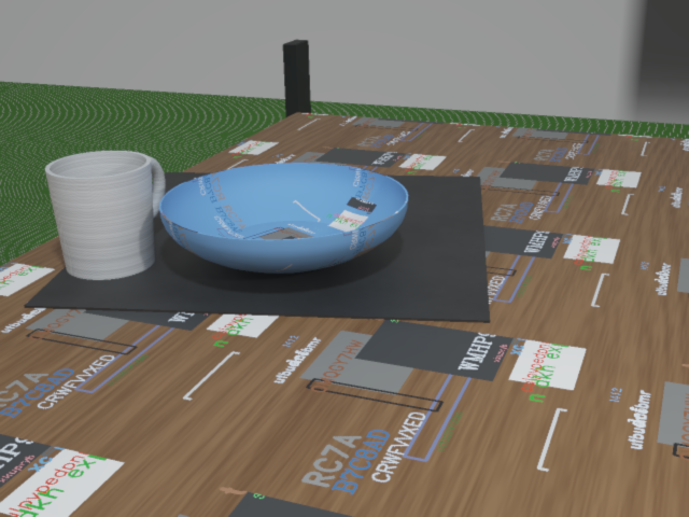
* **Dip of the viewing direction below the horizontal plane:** 22°
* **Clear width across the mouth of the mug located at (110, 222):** 6.9 centimetres
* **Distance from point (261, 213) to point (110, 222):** 14.4 centimetres
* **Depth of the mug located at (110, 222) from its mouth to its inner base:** 7.0 centimetres
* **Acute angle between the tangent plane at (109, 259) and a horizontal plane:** 86°
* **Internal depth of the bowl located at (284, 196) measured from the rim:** 3.9 centimetres
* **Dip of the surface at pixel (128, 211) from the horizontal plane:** 87°
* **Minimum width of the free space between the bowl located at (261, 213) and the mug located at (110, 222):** 0.6 centimetres
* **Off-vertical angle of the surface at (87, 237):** 3°
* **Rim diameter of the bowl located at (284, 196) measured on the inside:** 18.3 centimetres
